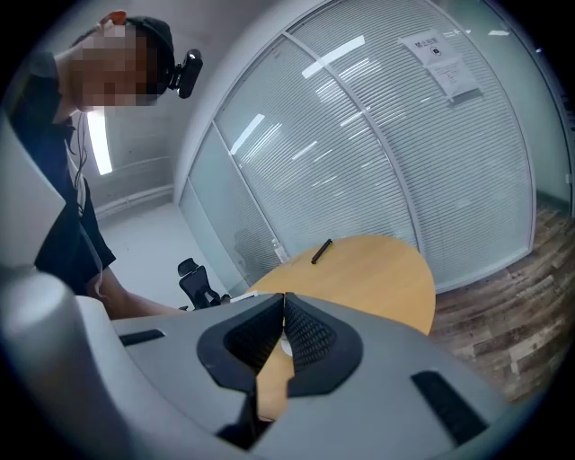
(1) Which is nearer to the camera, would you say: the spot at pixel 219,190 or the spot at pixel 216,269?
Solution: the spot at pixel 219,190
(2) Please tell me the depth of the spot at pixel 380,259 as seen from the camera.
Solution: 493 millimetres
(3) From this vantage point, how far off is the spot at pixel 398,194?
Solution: 671 millimetres
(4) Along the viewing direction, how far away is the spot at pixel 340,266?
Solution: 619 millimetres
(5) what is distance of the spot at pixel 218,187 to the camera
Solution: 1498 millimetres
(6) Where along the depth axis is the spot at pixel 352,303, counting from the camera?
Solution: 379 millimetres
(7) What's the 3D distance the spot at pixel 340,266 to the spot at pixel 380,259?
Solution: 188 millimetres
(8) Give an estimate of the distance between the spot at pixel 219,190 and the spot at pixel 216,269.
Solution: 1730 millimetres
